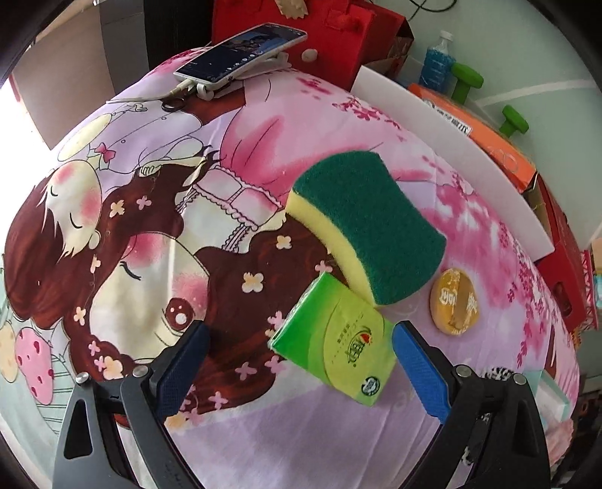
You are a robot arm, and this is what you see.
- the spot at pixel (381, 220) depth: 12.8cm
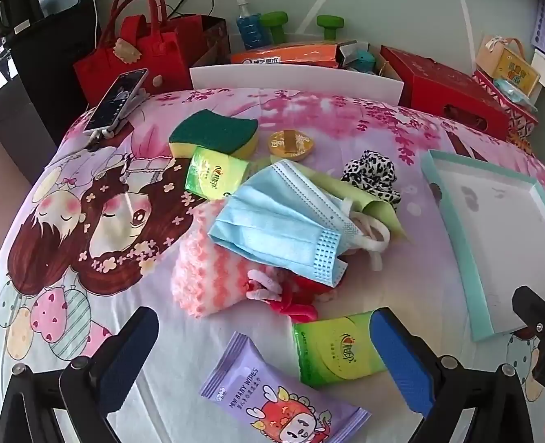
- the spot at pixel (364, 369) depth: 14.1cm
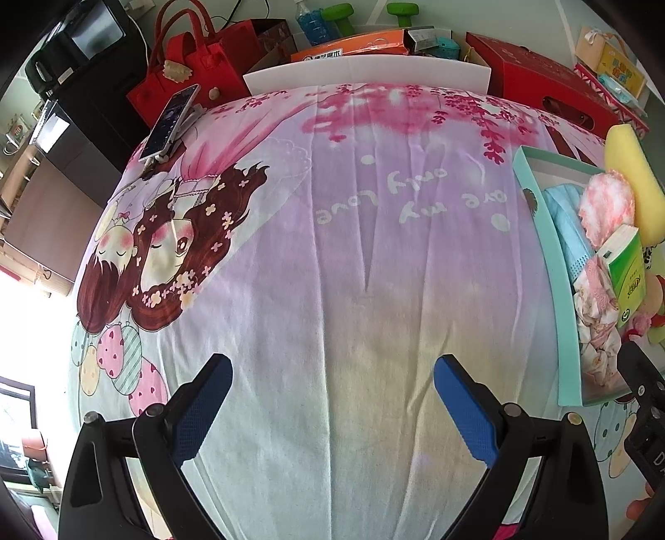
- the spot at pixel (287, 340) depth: 17.2cm
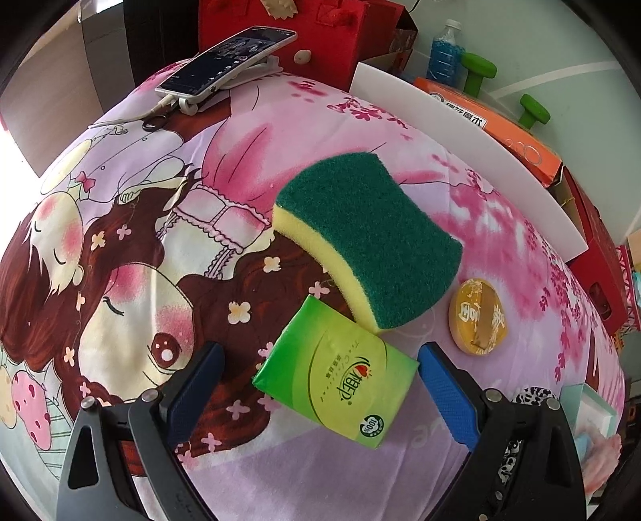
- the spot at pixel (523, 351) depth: 14.6cm
